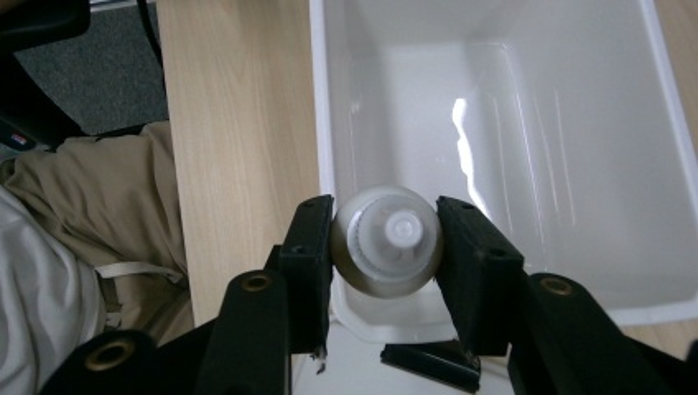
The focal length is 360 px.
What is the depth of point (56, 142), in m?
0.498
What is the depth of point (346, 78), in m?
0.321
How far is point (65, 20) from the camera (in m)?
0.339
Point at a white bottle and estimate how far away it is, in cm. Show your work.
Pixel: (386, 244)
Edge pixels: (386, 186), (386, 297)
Span in the image = 297 - 186 = 111 px
Actual span ≈ 2.8 cm
Depth = focal length * actual span / span in the image = 360 * 2.8 / 111 = 9.1 cm
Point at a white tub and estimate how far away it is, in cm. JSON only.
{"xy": [497, 102], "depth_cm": 31.4}
